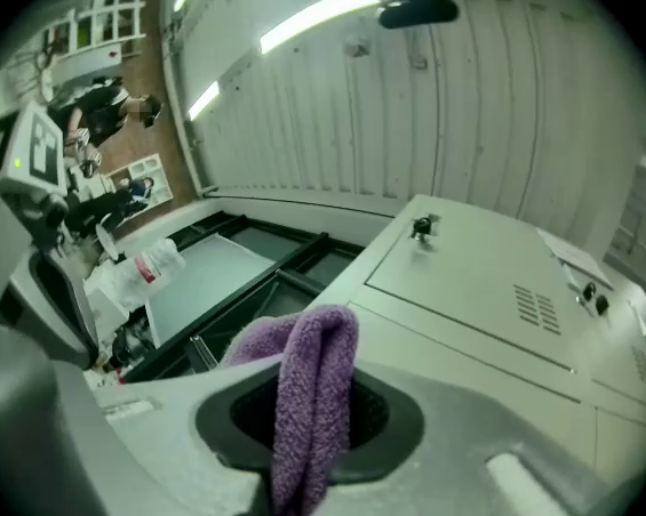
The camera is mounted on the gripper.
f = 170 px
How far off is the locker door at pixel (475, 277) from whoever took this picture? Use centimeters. 17.8 cm
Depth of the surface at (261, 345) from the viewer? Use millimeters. 113 mm
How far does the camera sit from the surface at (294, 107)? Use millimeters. 1585 mm
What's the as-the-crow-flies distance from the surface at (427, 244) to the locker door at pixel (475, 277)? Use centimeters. 8.7 cm
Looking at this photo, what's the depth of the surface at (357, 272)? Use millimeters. 207 mm
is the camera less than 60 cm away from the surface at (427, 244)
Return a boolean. true
